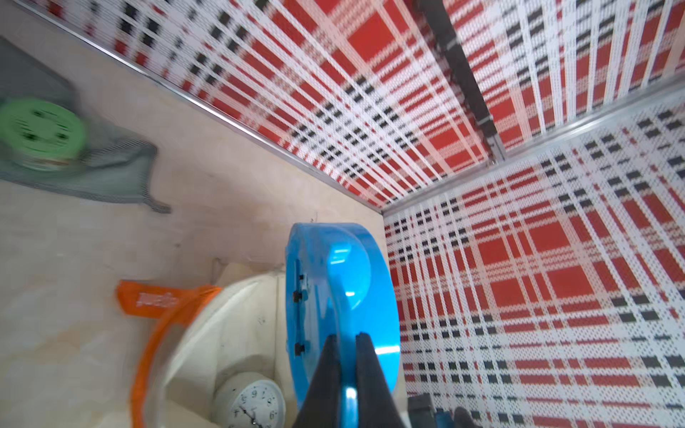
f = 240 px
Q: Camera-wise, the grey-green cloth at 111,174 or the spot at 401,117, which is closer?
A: The grey-green cloth at 111,174 is closest.
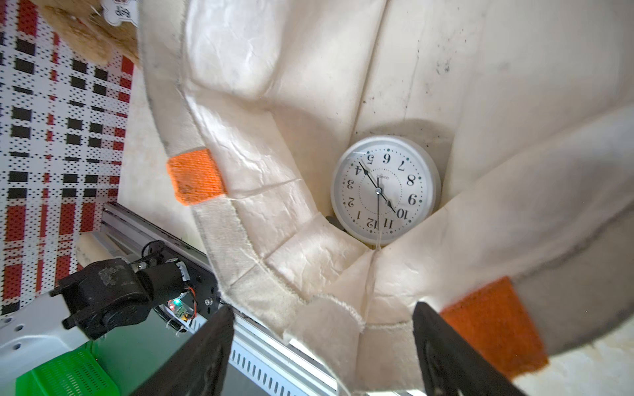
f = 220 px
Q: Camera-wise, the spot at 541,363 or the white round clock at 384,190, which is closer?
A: The spot at 541,363 is closest.
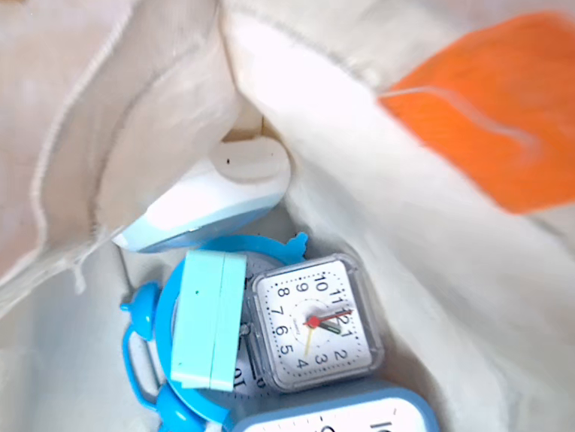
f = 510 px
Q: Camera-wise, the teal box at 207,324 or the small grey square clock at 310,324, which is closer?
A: The teal box is closest.
